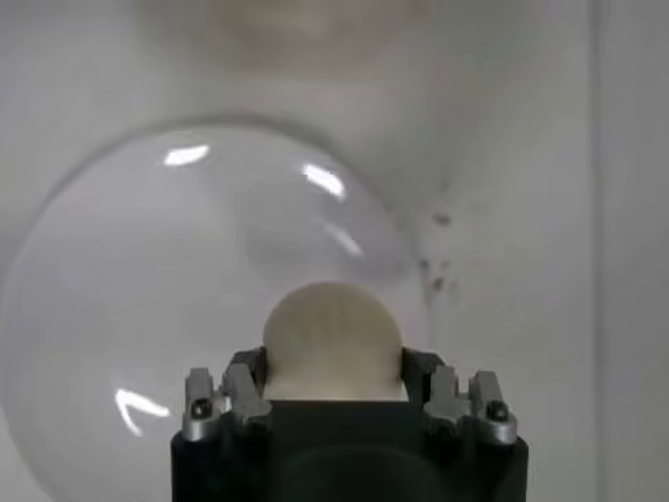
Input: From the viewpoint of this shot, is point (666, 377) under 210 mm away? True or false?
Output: False
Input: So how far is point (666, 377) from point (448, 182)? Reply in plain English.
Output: The 3D distance between point (666, 377) and point (448, 182) comes to 244 mm.
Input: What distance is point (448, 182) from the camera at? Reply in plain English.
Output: Relative to the camera, point (448, 182) sits at a depth of 379 mm.
